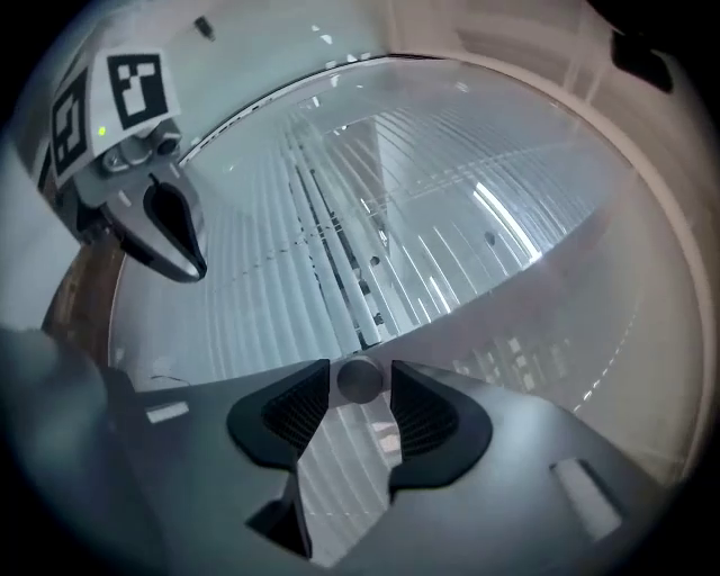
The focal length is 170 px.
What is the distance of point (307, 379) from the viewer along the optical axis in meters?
0.075

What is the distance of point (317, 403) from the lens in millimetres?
85

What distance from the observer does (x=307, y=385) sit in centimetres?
7.4

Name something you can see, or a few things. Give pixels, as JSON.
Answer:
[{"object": "small round knob", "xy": [361, 380]}]
